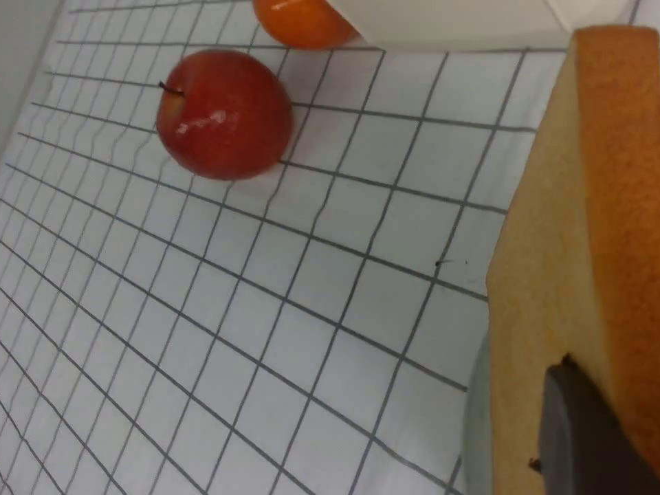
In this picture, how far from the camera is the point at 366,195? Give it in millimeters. 358 mm.
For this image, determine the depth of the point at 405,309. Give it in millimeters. 312 mm.
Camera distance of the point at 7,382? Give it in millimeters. 625 mm.
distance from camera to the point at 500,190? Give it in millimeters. 294 mm.
